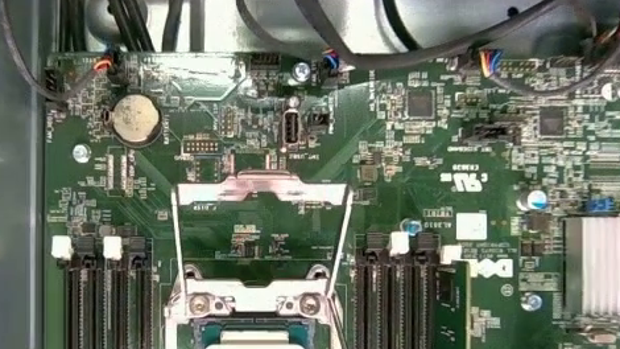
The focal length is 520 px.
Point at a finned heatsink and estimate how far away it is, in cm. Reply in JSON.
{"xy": [612, 259], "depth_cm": 21.6}
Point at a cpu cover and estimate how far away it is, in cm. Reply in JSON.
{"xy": [264, 179], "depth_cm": 22.4}
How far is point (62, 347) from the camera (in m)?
0.223
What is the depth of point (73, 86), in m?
0.225
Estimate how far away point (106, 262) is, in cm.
21.6
